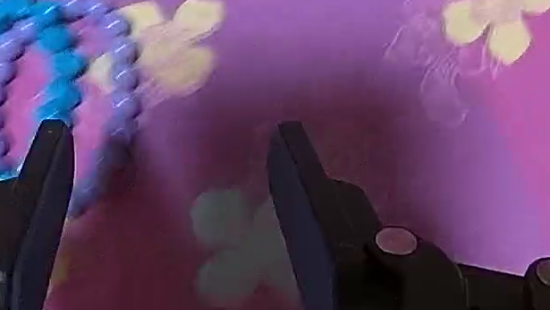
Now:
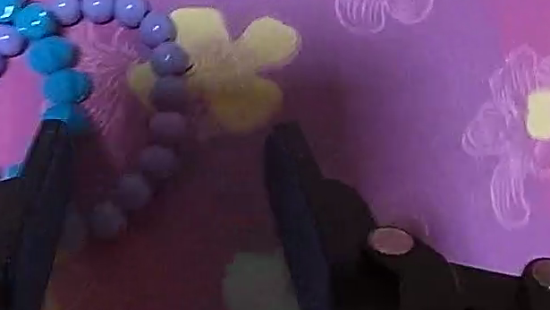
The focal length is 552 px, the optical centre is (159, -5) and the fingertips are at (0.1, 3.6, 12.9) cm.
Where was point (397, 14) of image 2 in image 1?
out of view
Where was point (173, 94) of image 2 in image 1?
[128, 76]
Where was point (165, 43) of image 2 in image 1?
[117, 37]
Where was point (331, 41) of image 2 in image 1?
[250, 4]
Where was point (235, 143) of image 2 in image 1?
[182, 103]
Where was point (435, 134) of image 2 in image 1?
[357, 61]
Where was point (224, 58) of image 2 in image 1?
[163, 37]
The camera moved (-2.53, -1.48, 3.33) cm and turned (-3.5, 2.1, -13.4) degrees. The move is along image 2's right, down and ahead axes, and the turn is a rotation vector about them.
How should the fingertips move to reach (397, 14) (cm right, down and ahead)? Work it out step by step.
Same point in image 1: out of view, so can't triangulate
Depth by eye ≈ 15.3 cm
Right of the camera ≈ 7.1 cm
Down from the camera ≈ 0.6 cm
Offset = (right, down, depth) - fingertips = (7.1, 0.6, 15.3) - (0.1, 3.6, 12.9) = (7.0, -3.0, 2.4) cm
Between the fingers? no
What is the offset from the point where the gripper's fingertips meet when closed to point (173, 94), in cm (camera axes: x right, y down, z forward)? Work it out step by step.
Same point in image 1: (128, 76)
Lens distortion: small
With the camera's turn undone = (128, 76) rotated by (3.5, -2.1, 13.4) degrees = (94, 31)
Parallax in x = 94 - 173 = -79 px
Pixels from centre = 94 - 159 = -65 px
Depth = (focal length × move right - pixels from centre × move ahead) / parallax = (552 × (-2.53) - (-65) × 3.33) / (-79) = (-1396.56 - (-216.45)) / (-79) = -1180.11 / (-79) = 14.9 cm
Right of the camera = (x - centre x) × depth / focal length = (173 - 159) × 14.9 / 552 = 0.4 cm
Down from the camera = (y - centre y) × depth / focal length = (94 - (-5)) × 14.9 / 552 = 2.7 cm
Offset = (right, down, depth) - fingertips = (0.4, 2.7, 14.9) - (0.1, 3.6, 12.9) = (0.3, -0.9, 2.0) cm
Between the fingers? no
